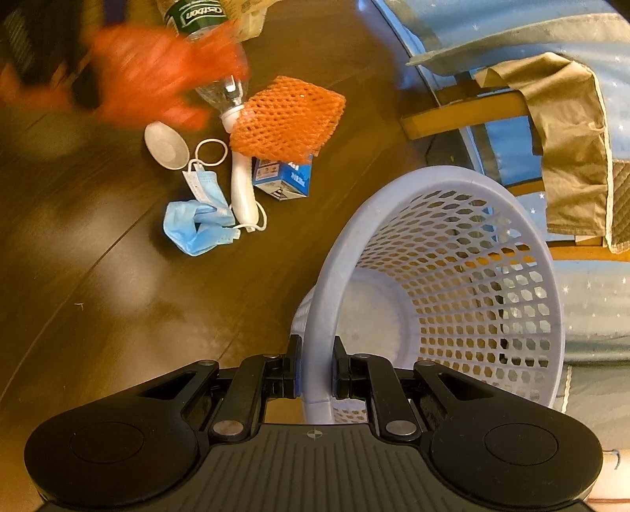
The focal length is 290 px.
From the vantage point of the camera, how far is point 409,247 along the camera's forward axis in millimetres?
227

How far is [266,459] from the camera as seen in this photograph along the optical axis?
4.6 cm

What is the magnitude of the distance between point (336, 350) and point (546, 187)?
0.52 metres

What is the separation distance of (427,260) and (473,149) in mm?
773

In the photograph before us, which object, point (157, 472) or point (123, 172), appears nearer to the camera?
point (157, 472)

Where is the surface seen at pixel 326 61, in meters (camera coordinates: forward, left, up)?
(0.367, -0.017, 0.326)

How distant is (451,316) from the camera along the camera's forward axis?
27.5 cm

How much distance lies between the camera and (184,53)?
11.9cm

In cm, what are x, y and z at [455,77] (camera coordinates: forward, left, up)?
(60.8, -39.2, 54.1)

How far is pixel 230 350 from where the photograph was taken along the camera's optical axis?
0.856 feet

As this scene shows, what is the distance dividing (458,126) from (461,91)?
0.32 metres

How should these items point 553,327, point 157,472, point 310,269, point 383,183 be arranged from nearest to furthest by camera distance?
1. point 157,472
2. point 553,327
3. point 310,269
4. point 383,183

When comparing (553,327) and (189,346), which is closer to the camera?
(553,327)

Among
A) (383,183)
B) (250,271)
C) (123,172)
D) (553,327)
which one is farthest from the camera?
(383,183)

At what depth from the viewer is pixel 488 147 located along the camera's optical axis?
0.73 metres

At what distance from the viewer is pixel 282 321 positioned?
0.991ft

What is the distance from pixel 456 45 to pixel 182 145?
1.628 feet

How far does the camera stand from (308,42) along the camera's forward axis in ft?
1.12

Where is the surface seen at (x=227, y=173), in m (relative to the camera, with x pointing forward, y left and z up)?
(0.259, 0.085, 0.094)

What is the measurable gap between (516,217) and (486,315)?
0.11m

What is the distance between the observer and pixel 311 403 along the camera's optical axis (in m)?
0.10

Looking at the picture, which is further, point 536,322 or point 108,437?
point 536,322

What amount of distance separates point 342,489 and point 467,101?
1.845ft
